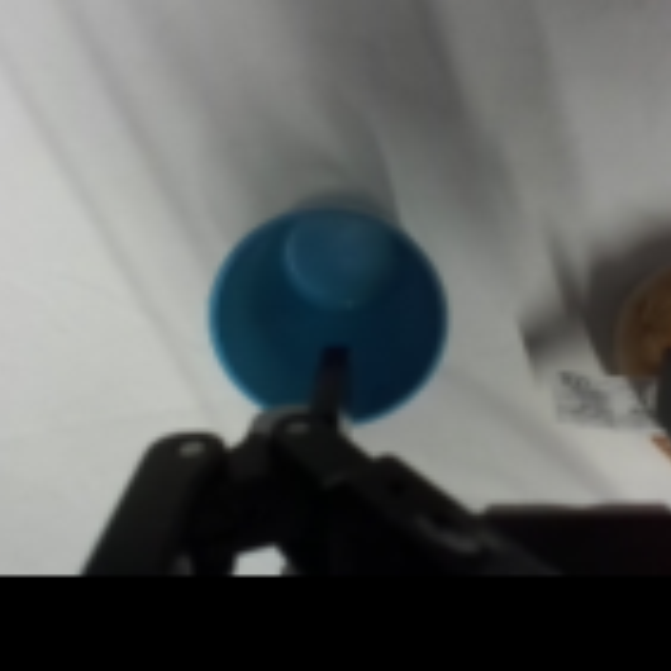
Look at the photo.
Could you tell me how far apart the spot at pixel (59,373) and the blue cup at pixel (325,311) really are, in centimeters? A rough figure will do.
around 14 cm
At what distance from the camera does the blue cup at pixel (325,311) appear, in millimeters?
around 267 mm
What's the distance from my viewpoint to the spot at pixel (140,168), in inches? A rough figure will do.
around 10 in
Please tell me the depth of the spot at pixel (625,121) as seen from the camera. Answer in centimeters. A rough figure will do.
around 23 cm
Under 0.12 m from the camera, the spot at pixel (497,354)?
no
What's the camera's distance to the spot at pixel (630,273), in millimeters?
around 256 mm
